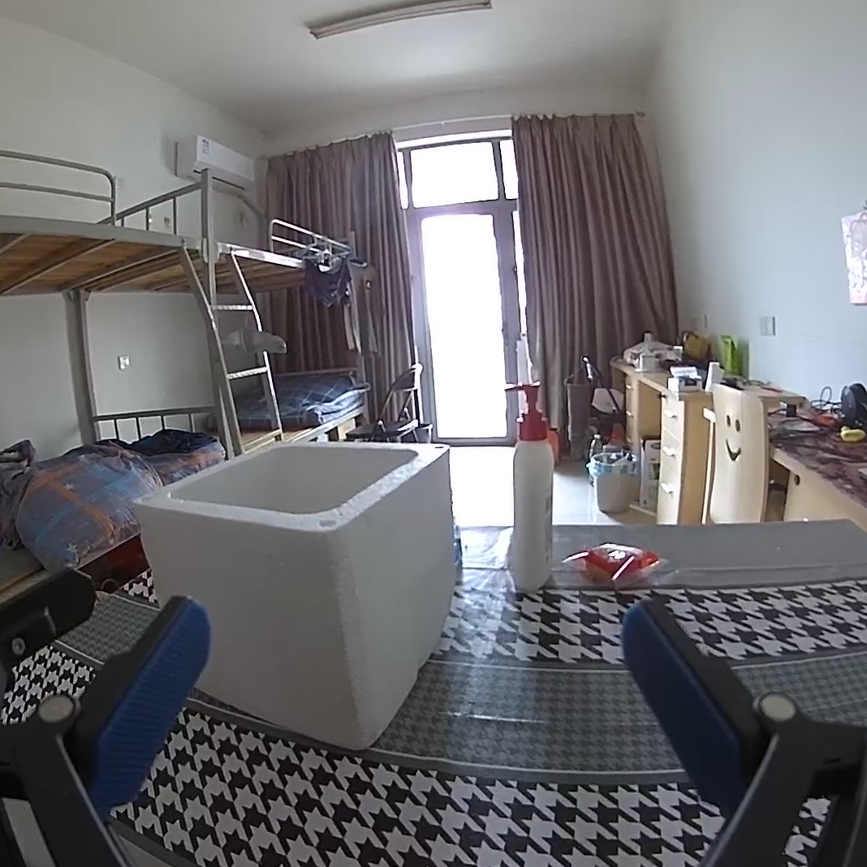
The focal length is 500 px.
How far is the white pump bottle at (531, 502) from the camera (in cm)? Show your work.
Actual size ≈ 20.1 cm
Endpoints: (528, 593), (535, 385)
Apparent size = sqrt((535 - 528)^2 + (593 - 385)^2) = 208 px
Depth = focal length * actual size / apparent size = 500 * 20.1 / 208 = 48.3 cm
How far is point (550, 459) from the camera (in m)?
0.456
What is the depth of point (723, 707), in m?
0.065
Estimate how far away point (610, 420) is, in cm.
310.3
